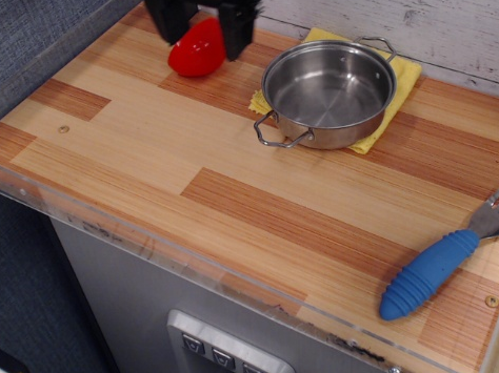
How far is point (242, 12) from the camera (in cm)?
43.1
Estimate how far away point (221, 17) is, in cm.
43.1
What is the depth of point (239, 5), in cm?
42.5
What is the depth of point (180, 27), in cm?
48.8
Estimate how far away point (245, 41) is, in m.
0.465
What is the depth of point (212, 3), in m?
0.440
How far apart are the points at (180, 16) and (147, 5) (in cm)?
3.1
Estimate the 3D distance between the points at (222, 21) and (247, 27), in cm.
3.1
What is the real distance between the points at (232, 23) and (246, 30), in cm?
3.3
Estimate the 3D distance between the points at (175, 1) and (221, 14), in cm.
6.1
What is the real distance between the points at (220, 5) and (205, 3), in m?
0.021
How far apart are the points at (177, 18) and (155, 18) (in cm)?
2.0
